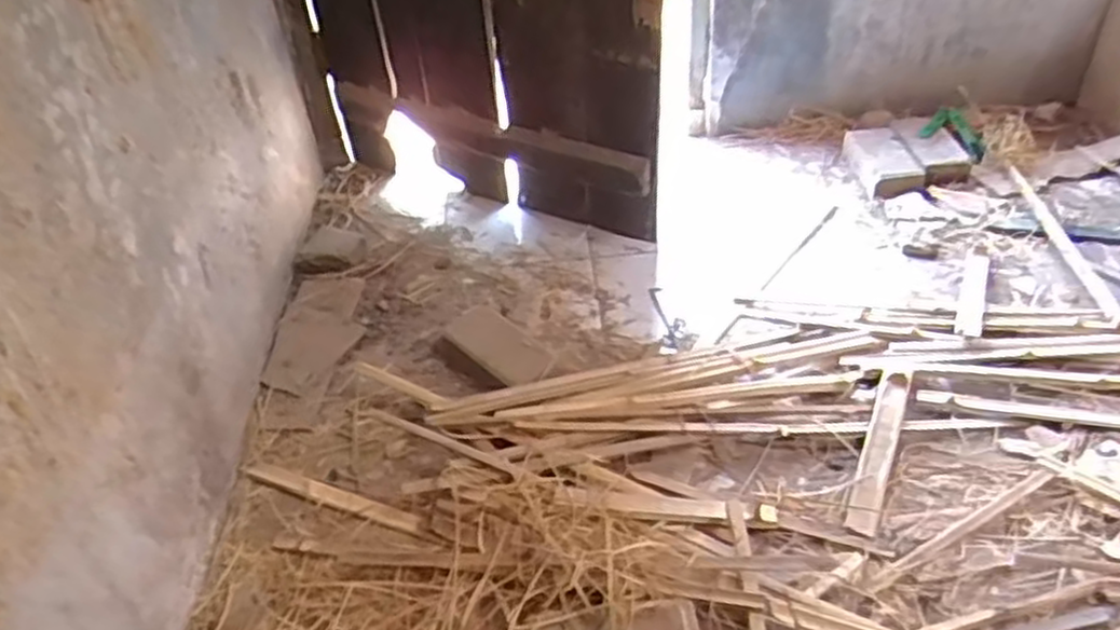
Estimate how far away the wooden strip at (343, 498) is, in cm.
123.2
